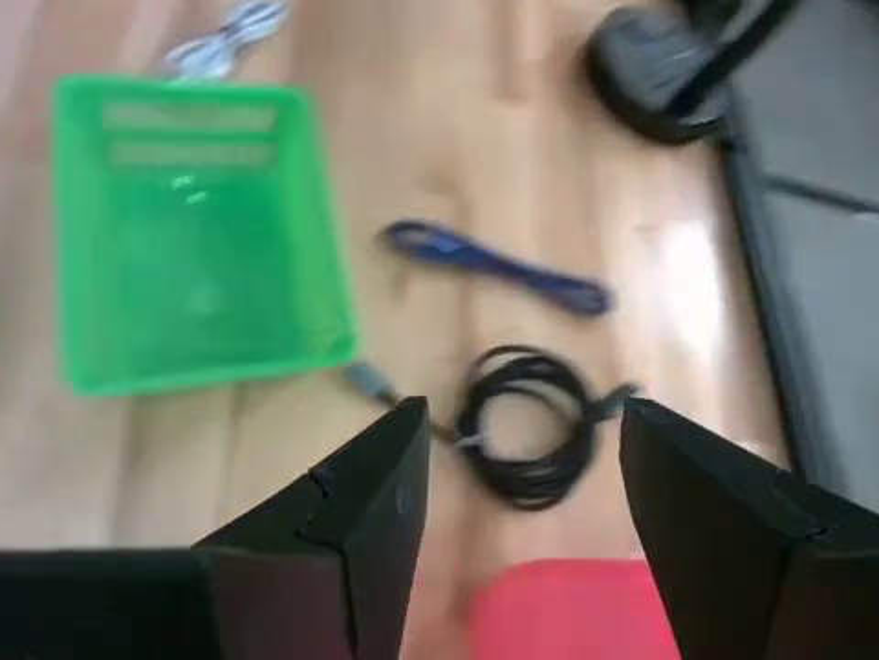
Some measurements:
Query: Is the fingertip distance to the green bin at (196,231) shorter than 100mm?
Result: No
